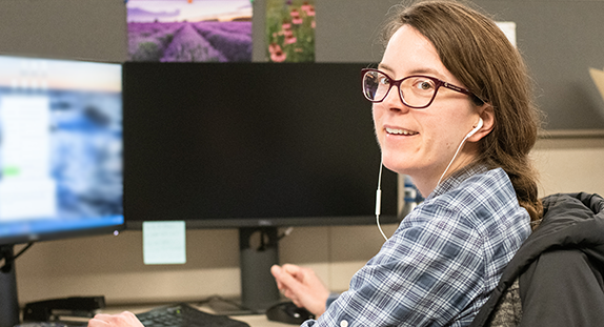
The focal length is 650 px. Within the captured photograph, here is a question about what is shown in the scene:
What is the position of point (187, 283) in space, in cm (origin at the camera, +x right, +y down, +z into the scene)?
(-28, 30, 161)

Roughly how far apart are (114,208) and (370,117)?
2.04 feet

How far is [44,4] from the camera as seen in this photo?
5.05 ft

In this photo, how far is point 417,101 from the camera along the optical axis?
0.99m

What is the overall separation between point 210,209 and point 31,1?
657 millimetres

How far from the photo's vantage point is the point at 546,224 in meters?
0.83

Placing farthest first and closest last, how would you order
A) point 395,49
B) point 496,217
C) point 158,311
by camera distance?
1. point 158,311
2. point 395,49
3. point 496,217

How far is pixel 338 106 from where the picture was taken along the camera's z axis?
60.0 inches

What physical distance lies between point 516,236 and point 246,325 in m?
0.65

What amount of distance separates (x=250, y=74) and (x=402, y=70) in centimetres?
57

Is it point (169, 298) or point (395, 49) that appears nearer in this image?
point (395, 49)

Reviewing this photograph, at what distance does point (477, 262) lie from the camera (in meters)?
0.83

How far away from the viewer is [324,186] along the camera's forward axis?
4.99 ft

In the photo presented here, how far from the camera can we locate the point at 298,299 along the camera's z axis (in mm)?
1383

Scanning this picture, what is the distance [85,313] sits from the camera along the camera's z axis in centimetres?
141

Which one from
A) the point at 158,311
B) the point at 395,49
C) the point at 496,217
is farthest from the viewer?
the point at 158,311

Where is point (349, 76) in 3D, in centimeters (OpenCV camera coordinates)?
(11, -20, 152)

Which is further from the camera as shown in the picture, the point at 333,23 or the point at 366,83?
the point at 333,23

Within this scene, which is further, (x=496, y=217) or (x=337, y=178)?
(x=337, y=178)

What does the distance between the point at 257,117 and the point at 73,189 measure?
1.41ft

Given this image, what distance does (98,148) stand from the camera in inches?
55.3

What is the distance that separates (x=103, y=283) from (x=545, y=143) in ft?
3.85

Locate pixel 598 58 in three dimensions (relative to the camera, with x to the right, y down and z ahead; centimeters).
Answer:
(78, -28, 170)
